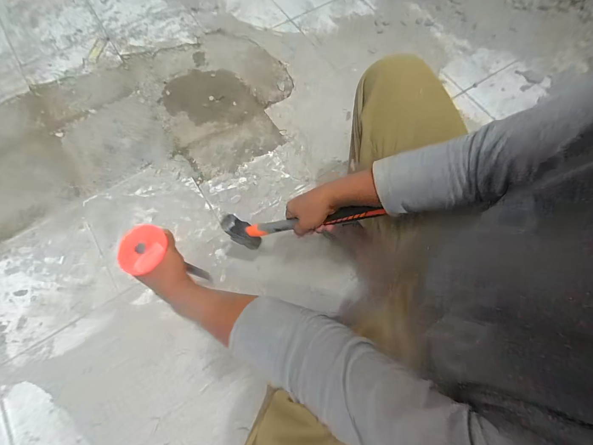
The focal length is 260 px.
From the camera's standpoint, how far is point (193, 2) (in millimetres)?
1001

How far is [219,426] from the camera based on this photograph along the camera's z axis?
573mm

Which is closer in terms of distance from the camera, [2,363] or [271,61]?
[2,363]

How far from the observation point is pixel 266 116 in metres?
0.833

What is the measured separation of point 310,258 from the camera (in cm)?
70.9

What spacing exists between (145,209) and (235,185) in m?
0.255

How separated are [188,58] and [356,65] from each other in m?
0.591

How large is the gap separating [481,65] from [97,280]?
1368mm

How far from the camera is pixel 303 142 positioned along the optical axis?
81.0cm

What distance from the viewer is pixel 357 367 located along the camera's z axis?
226 millimetres

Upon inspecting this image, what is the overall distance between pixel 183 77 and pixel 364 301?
90.7 cm

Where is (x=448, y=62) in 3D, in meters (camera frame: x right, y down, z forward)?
(0.523, -0.551, 0.910)

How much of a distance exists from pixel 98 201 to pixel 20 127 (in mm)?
407

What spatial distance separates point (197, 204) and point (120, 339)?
37.3 cm

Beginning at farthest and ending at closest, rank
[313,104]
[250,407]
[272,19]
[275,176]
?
[272,19]
[313,104]
[275,176]
[250,407]

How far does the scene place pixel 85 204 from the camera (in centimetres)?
74.5

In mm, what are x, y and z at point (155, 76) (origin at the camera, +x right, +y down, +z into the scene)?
(-477, -493, 894)

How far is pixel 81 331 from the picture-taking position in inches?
24.89

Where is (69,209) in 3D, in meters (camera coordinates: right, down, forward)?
(-0.634, -0.036, 0.739)

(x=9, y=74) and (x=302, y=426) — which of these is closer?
(x=302, y=426)

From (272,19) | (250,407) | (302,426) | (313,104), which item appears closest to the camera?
(302,426)

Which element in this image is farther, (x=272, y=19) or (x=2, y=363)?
(x=272, y=19)

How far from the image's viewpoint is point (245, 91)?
2.833ft
